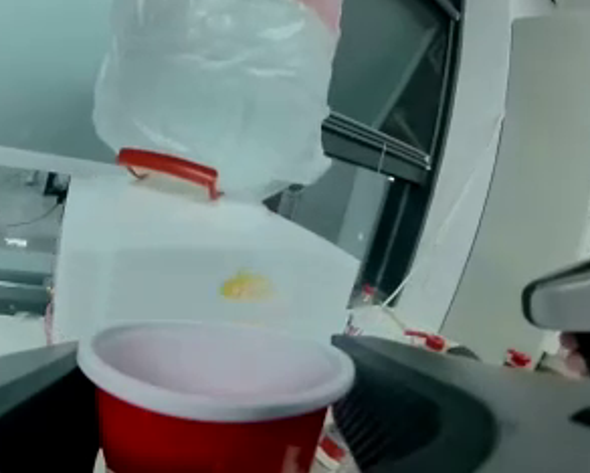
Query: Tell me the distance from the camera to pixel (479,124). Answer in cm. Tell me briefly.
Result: Around 129cm.
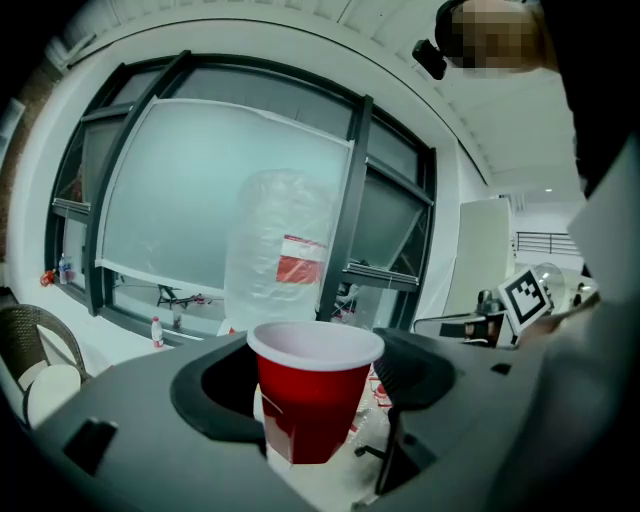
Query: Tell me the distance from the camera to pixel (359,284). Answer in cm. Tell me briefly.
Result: Around 103cm.
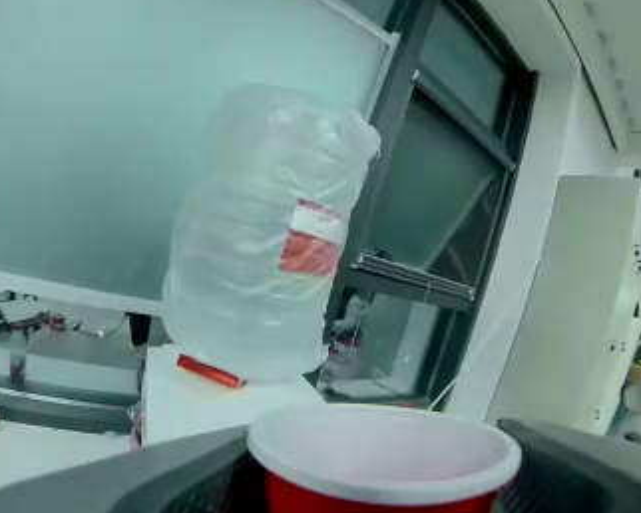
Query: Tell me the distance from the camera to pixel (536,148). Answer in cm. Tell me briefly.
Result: Around 137cm.
